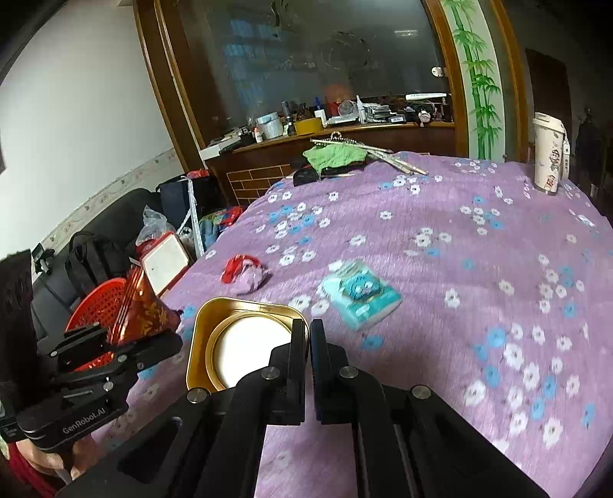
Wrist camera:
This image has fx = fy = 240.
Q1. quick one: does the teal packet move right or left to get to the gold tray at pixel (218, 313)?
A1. Left

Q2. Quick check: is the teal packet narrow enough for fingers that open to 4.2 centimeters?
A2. Nope

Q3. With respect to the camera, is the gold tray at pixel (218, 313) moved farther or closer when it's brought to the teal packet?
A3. Farther

